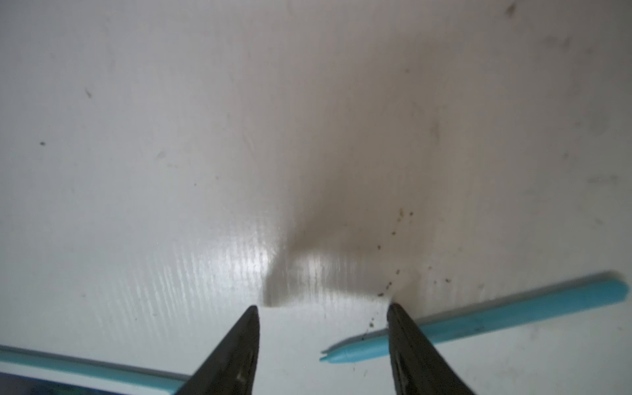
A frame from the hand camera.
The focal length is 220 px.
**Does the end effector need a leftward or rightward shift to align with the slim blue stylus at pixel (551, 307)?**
Right

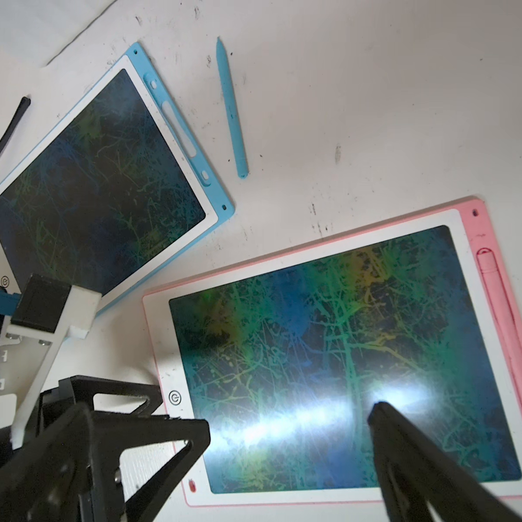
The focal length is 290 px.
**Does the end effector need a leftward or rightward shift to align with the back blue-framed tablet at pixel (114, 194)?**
Left

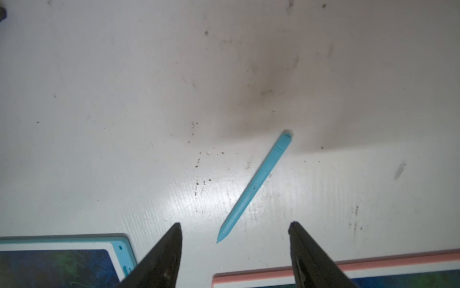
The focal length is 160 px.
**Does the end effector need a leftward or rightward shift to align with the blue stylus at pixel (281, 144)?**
Right

